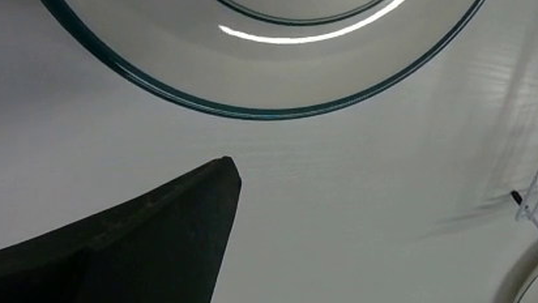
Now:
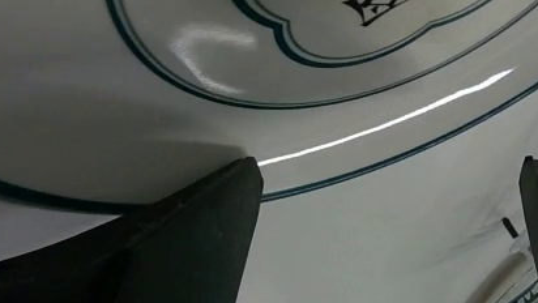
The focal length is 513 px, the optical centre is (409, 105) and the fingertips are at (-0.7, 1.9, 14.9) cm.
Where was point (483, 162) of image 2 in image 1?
[467, 115]
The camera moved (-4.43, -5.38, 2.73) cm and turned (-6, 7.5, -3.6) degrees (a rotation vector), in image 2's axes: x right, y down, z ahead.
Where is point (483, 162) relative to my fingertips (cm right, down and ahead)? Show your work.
Match in image 1: (467, 115)
Lens distortion: small
Without the rotation = (467, 115) rotated by (6, -7.5, 3.6) degrees = (401, 63)
Disparity in y = 63 - 162 = -99 px
Pixels from centre = 63 - 105 = -42 px
Depth = (focal length * move down - pixels from centre * move ahead) / disparity = (513 * (-5.38) - (-42) * 2.73) / (-99) = (-2759.94 - (-114.66)) / (-99) = -2645.28 / (-99) = 26.7 cm
Right of the camera = (x - centre x) * depth / focal length = (483 - 409) * 26.7 / 513 = 3.9 cm
Down from the camera = (y - centre y) * depth / focal length = (162 - 105) * 26.7 / 513 = 3.0 cm
From the fingertips = (right, down, depth) - fingertips = (3.9, 3.0, 26.7) - (-0.7, 1.9, 14.9) = (4.6, 1.1, 11.8) cm
Between the fingers? no
